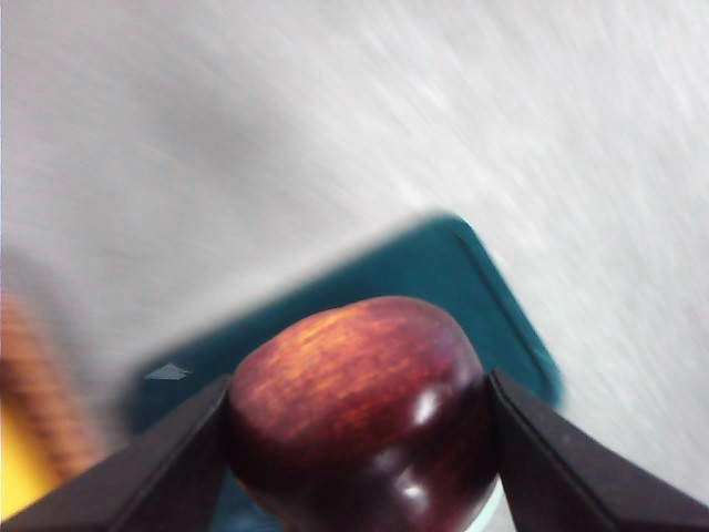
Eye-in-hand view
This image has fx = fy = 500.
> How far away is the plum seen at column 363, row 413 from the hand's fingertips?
roughly 3.2 centimetres
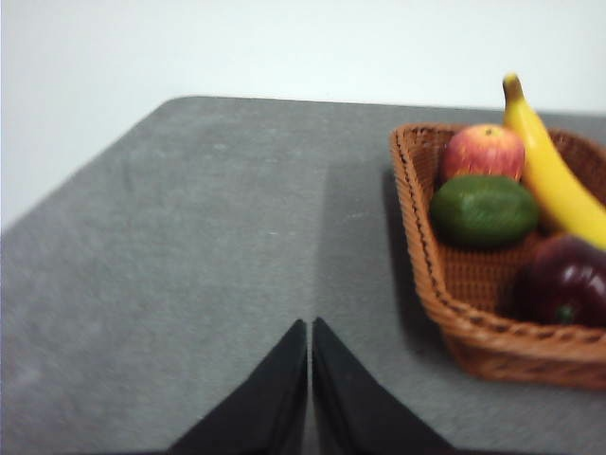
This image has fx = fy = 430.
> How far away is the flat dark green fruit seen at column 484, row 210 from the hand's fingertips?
roughly 23.5 centimetres
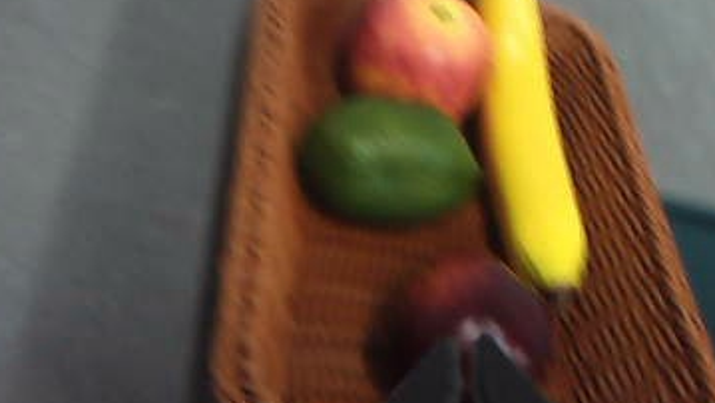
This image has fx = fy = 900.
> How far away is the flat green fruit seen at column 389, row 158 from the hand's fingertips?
roughly 25.9 centimetres
